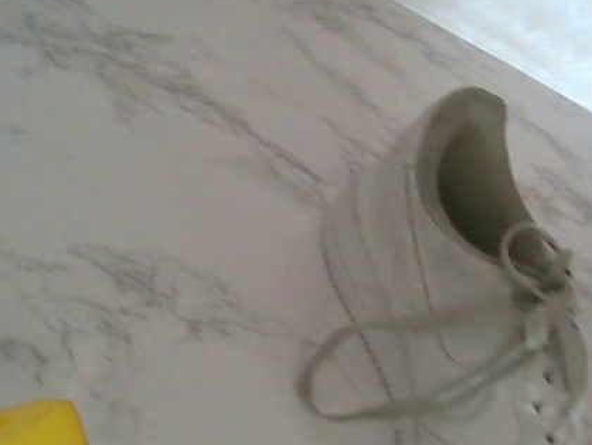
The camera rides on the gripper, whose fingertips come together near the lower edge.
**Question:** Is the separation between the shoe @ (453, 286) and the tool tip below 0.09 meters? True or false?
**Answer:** False.

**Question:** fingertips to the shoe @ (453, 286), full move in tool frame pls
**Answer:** 0.037 meters right, 0.053 meters down, 0.133 meters forward.

